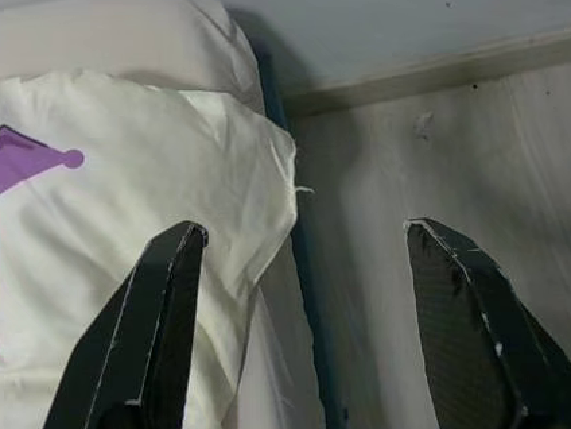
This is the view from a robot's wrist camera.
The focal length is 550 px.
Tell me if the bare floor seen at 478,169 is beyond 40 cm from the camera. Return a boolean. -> True
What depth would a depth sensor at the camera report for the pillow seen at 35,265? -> Its depth is about 29.5 cm.
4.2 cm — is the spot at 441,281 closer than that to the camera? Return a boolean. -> False
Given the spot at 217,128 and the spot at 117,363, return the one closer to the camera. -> Should be the spot at 117,363.
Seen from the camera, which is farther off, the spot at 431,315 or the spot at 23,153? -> I think the spot at 23,153.
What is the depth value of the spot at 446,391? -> Around 9.4 cm.
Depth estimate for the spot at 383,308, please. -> It's roughly 73.4 cm from the lens.
